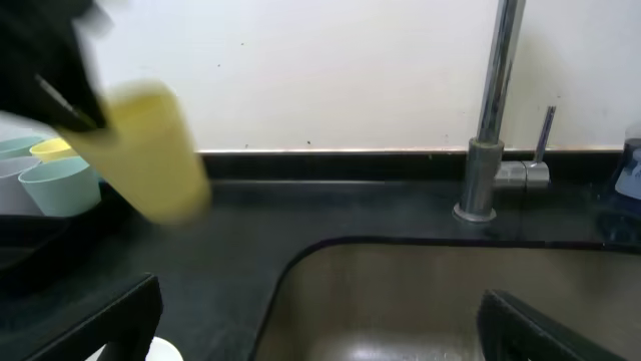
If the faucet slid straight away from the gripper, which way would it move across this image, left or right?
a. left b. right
b.
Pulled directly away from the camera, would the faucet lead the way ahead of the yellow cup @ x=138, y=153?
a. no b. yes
b.
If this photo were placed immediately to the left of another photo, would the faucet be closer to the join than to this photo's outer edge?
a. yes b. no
a.
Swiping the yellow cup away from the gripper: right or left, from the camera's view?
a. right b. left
b.
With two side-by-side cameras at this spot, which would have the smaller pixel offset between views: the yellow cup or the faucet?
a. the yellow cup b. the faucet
b.
